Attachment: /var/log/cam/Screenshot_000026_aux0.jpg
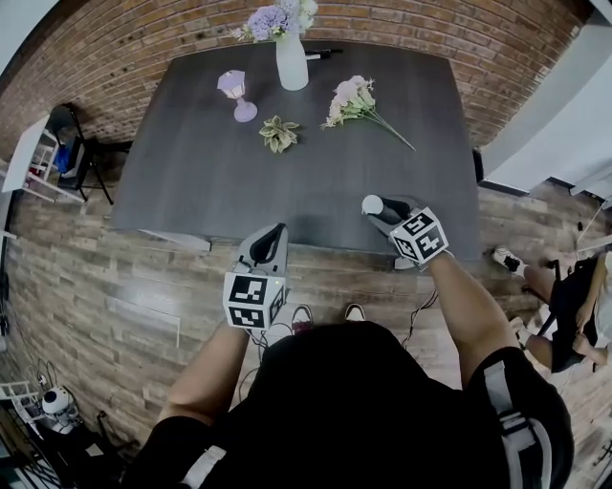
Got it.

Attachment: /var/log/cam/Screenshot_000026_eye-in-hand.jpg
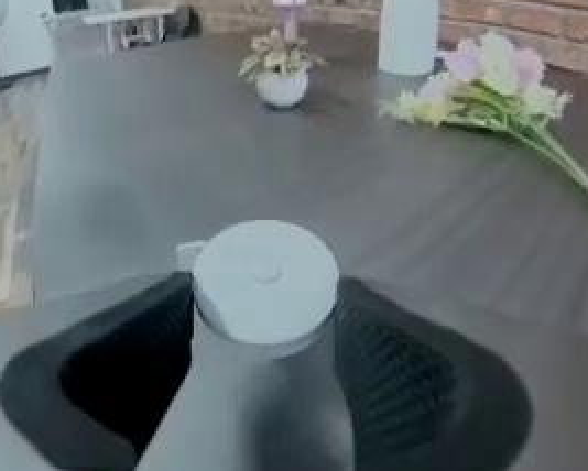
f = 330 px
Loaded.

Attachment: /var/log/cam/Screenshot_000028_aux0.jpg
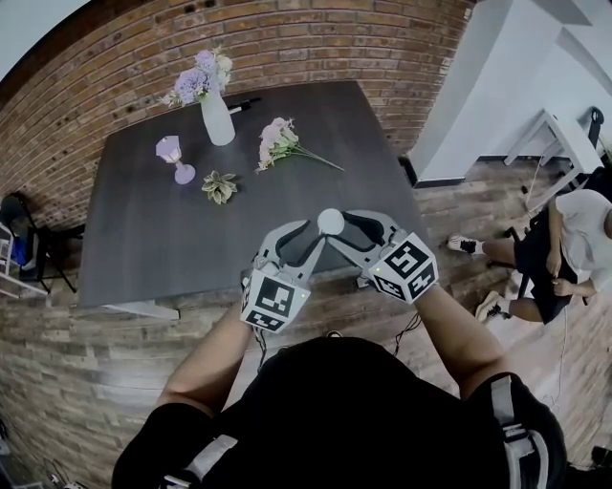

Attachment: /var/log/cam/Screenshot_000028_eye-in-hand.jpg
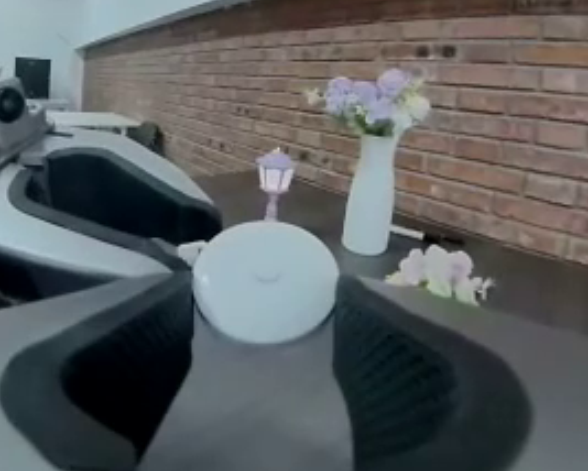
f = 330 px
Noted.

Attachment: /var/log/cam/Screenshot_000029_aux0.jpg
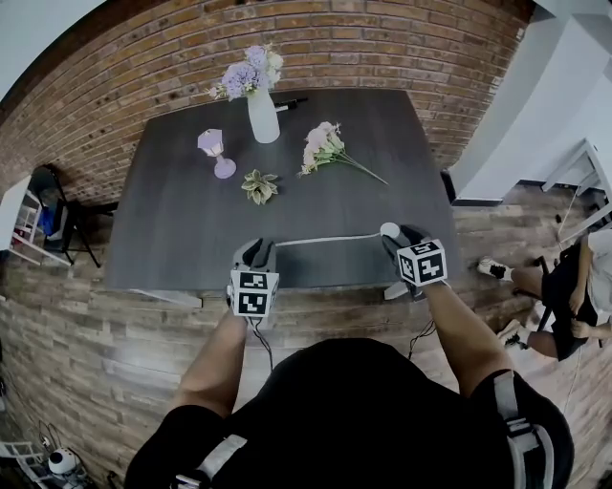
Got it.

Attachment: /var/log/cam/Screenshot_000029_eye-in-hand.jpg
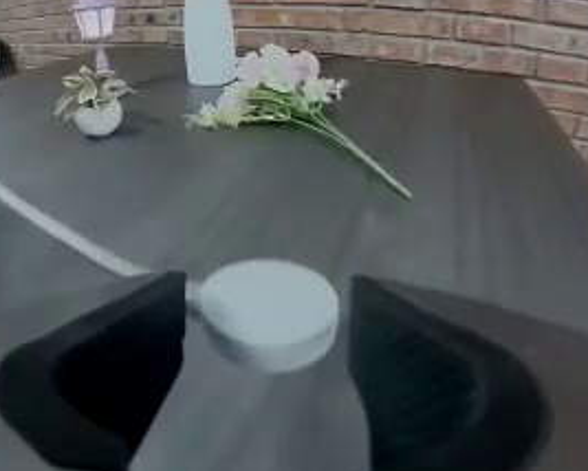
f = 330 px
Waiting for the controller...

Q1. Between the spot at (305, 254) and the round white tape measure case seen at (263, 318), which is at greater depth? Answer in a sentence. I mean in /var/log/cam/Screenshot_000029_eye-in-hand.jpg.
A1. The spot at (305, 254) is the farther one.

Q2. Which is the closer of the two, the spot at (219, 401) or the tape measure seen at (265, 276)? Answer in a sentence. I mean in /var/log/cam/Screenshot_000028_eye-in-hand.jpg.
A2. The closer one is the tape measure seen at (265, 276).

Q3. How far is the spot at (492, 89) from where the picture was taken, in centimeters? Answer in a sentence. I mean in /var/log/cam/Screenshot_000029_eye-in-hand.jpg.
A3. I'd estimate 50.2 centimetres.

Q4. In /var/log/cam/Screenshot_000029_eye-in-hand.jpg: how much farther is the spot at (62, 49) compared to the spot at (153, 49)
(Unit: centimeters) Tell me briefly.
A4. About 24.1 centimetres.

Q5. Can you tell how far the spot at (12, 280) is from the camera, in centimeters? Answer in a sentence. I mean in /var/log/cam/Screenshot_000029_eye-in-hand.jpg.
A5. I'd estimate 20.3 centimetres.

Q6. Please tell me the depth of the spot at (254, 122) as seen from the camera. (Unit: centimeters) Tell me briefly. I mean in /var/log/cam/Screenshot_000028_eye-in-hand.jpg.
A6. 126.1 centimetres from the camera.

